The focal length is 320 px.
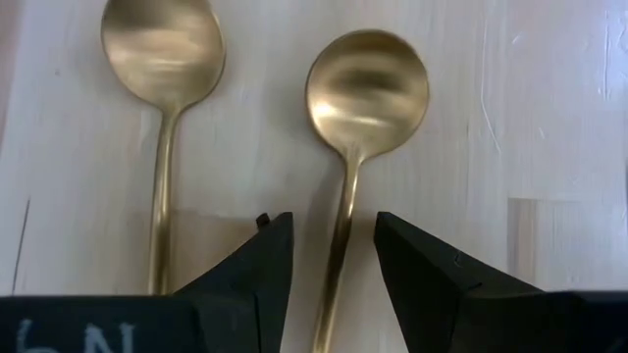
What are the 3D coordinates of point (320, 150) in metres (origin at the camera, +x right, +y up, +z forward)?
(0.002, 0.007, 0.095)

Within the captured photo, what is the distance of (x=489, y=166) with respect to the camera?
97 millimetres

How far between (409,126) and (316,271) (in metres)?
0.049

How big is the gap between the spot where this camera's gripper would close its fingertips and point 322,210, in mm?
19

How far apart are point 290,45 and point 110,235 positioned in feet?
0.252

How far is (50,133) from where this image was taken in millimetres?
92

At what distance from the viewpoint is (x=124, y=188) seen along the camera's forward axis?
92 mm

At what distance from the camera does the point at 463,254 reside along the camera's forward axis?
74 mm

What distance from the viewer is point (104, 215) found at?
0.299 feet

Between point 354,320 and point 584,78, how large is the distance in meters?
0.103

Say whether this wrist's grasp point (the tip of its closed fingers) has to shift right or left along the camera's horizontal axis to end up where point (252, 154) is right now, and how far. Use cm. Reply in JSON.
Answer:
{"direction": "left", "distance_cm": 2.8}

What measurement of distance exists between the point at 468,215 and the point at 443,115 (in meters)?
0.031

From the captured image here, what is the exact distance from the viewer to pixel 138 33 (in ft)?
0.295

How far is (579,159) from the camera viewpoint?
0.321ft

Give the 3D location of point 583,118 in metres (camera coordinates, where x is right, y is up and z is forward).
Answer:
(0.085, 0.017, 0.099)

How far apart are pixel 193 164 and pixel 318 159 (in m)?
0.036

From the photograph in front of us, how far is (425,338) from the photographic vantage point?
6.8 centimetres

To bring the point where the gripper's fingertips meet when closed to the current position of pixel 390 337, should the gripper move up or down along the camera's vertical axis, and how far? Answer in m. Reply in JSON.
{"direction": "down", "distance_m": 0.029}

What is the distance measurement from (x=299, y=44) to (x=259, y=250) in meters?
0.062

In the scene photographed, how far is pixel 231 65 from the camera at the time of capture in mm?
96

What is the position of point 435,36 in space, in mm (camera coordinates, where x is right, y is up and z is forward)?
(38, 42, 99)

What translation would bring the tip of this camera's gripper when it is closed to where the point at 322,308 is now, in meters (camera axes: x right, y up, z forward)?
(-0.008, -0.020, -0.019)
